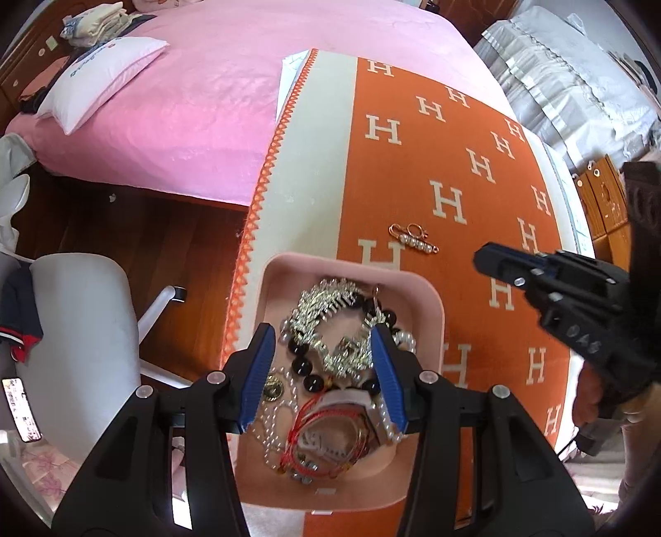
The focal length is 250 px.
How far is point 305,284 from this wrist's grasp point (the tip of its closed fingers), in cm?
8.8

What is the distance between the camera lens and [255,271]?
221 mm

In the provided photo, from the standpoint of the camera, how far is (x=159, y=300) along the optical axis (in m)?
0.79

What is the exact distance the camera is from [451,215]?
0.911ft

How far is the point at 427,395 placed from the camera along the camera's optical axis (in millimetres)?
69

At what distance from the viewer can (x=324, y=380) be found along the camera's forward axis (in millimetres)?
191

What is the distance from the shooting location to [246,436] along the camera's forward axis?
17.2 cm

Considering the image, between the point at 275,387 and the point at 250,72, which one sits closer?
the point at 275,387

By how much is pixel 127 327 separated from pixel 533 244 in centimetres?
73.0

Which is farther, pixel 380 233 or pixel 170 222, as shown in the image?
pixel 170 222

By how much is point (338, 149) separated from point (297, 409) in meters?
0.28

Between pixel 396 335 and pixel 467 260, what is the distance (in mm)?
136

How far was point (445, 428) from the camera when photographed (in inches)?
2.09

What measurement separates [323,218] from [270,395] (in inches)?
6.74

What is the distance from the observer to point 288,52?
576mm

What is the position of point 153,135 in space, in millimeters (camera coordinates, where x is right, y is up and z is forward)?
(-437, 320, 480)

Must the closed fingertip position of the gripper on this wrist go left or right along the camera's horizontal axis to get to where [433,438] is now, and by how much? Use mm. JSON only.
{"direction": "right", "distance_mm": 29}

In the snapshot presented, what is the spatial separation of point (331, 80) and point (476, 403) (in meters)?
0.43

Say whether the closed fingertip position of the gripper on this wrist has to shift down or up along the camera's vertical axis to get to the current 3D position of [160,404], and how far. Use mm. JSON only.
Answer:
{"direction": "down", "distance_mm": 20}

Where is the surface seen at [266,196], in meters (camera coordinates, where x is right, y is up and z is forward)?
(-0.059, 0.064, 0.246)

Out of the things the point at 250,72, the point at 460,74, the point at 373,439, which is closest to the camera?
the point at 373,439

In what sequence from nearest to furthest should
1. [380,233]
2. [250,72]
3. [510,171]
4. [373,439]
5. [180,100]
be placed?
[373,439]
[380,233]
[510,171]
[180,100]
[250,72]

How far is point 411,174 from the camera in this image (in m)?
0.29

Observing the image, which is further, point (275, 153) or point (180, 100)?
point (180, 100)

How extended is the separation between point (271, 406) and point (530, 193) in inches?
19.79

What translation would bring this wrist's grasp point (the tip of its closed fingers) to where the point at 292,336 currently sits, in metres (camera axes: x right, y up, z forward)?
(-0.025, -0.026, 0.065)

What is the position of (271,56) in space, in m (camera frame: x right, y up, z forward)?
(-0.157, 0.599, 0.557)
